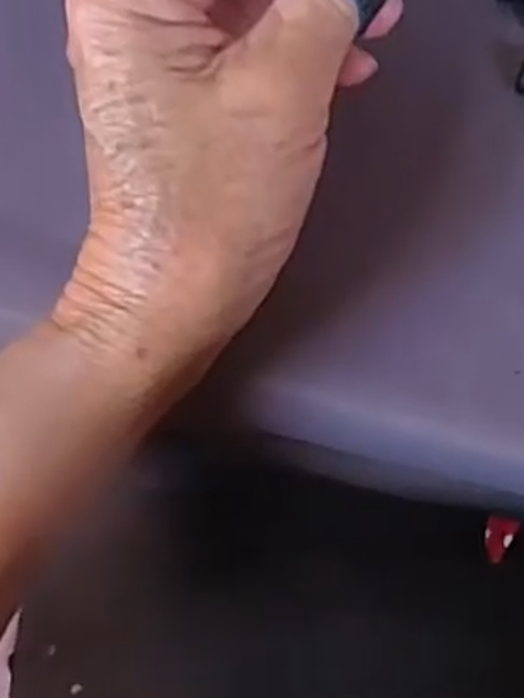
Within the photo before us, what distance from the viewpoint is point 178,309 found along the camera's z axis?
0.232m

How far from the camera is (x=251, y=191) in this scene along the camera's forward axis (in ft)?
0.747

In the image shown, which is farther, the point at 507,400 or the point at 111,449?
the point at 507,400

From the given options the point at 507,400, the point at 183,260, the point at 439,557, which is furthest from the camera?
the point at 439,557

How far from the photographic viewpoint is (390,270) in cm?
28.7

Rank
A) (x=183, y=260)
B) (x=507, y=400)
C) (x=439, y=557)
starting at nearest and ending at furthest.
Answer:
1. (x=183, y=260)
2. (x=507, y=400)
3. (x=439, y=557)

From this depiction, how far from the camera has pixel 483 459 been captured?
28.6cm

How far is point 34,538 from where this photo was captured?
9.94 inches

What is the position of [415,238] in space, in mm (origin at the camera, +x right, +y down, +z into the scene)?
(46, -33, 290)

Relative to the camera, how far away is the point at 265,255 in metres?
0.237

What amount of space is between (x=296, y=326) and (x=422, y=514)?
6.86 inches

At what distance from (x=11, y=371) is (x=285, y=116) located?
9.0 cm

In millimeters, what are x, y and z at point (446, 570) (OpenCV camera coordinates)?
(83, 100, 426)

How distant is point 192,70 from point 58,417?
87 millimetres

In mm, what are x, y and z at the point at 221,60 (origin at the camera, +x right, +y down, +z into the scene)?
(-9, -67, 233)

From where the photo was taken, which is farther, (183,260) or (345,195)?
(345,195)

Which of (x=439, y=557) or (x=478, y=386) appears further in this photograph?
(x=439, y=557)

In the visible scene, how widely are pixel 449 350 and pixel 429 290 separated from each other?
0.019 m

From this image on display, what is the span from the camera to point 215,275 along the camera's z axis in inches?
9.06

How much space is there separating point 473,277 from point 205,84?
0.105 meters

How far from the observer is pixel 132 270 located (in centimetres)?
23.1

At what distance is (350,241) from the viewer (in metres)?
0.288

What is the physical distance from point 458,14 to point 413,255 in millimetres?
76
